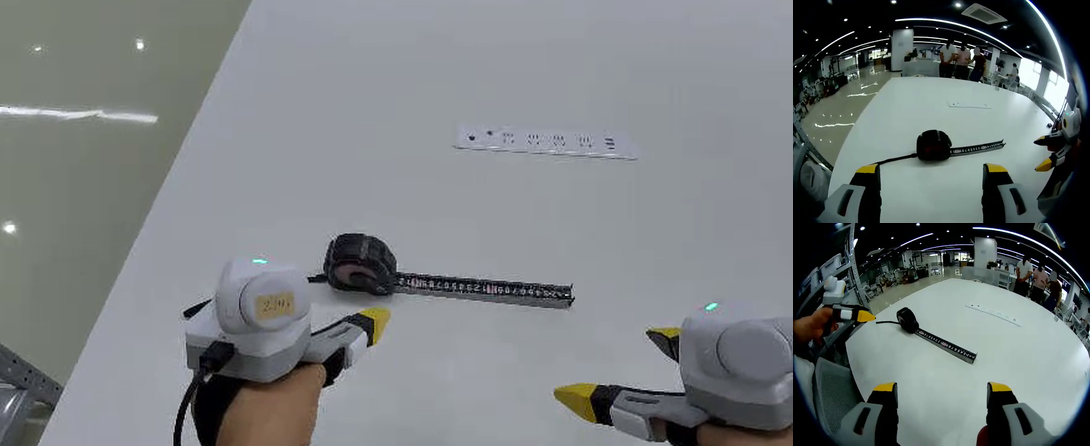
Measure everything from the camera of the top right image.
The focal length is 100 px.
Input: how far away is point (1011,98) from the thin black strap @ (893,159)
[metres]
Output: 1.19
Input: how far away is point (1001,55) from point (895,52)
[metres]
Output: 6.95
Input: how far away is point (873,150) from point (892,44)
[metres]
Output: 6.10
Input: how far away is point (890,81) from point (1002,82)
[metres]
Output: 4.23
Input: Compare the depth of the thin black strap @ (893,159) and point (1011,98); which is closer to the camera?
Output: thin black strap @ (893,159)
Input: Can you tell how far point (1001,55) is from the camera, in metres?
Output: 4.70
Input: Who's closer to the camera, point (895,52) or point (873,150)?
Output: point (873,150)
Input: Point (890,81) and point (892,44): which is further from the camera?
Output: point (892,44)
